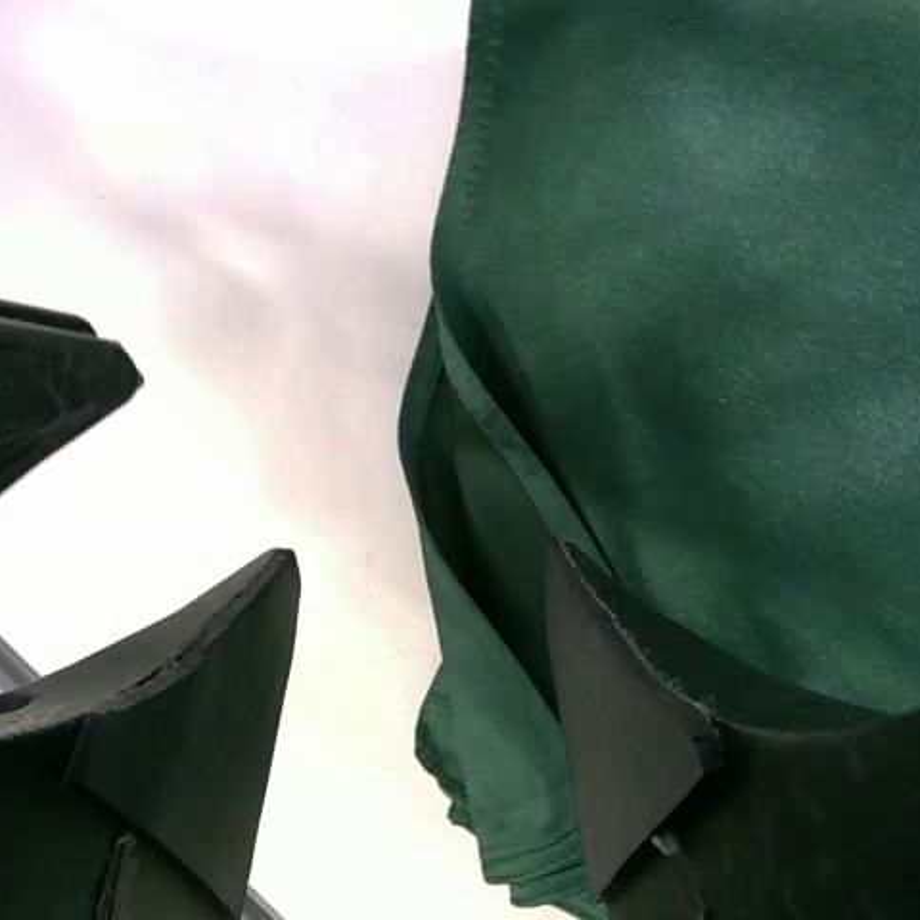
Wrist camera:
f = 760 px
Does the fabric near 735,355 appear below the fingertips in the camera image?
No.
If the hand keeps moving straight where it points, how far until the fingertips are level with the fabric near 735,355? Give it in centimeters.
3.5 cm.
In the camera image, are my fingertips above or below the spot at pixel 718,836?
Above.
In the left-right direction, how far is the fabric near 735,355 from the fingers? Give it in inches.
2.5 in to the right.
